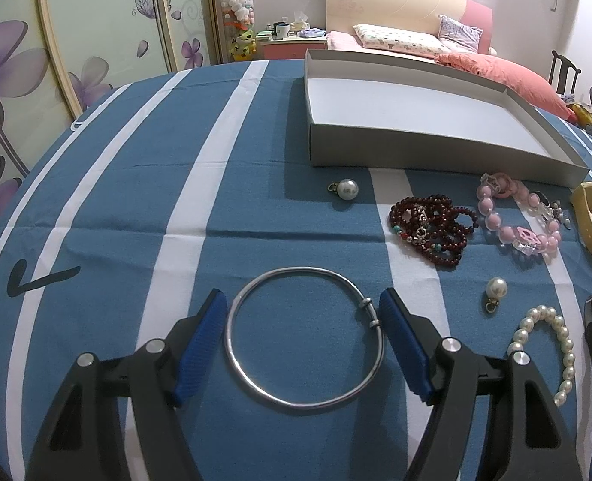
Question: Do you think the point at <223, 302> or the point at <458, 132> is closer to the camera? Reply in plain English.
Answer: Of the two, the point at <223, 302> and the point at <458, 132>, the one nearest the camera is the point at <223, 302>.

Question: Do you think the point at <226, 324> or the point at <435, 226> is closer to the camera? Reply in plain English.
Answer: Of the two, the point at <226, 324> and the point at <435, 226>, the one nearest the camera is the point at <226, 324>.

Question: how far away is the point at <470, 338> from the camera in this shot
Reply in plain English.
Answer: The z-distance from the camera to the point at <470, 338> is 4.2 inches.

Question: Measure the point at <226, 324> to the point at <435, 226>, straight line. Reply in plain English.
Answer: The Euclidean distance from the point at <226, 324> to the point at <435, 226> measures 5.1 inches.

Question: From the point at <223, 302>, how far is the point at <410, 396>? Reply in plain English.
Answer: distance from the point at <223, 302> to the point at <410, 396> is roughly 3.8 inches

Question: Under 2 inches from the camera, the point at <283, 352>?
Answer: no

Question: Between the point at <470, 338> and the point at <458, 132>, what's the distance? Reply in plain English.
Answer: Between the point at <470, 338> and the point at <458, 132>, the distance is 8.1 inches.

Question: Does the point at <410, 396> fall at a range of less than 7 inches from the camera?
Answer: yes

